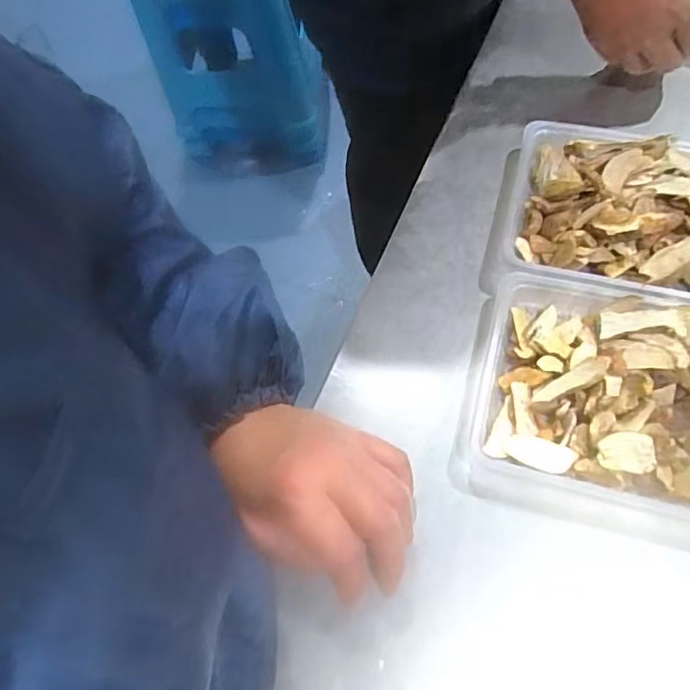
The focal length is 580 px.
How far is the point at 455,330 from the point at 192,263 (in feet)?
0.62

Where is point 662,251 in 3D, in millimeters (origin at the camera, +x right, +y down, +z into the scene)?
(228, -67, 394)

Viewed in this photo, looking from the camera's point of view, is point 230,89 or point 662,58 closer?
point 662,58

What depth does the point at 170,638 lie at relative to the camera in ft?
0.71

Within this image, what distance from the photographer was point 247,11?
3.645 ft

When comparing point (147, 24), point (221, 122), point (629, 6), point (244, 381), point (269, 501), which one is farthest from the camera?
point (221, 122)

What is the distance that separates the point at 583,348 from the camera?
0.38 m

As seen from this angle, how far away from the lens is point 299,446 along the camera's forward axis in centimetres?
34.6

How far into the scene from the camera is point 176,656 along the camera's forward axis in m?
0.22

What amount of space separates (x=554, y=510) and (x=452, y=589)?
80 millimetres

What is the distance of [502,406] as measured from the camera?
0.39 meters

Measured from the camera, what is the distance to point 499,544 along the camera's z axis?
36.7 cm

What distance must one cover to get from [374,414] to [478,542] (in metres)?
0.11

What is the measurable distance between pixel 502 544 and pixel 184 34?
1.20m

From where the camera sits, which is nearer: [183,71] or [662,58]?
[662,58]

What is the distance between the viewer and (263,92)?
1.26 m

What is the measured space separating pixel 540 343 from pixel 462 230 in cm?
12.5

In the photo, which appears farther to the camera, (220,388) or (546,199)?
(546,199)

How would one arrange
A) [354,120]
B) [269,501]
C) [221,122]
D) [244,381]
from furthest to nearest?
[221,122], [354,120], [244,381], [269,501]

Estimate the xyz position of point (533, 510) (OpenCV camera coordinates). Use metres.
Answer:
(0.121, 0.106, 0.369)

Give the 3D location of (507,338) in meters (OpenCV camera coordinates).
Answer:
(0.116, -0.005, 0.404)

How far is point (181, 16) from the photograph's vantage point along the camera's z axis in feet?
3.74

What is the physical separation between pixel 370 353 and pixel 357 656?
0.19 metres
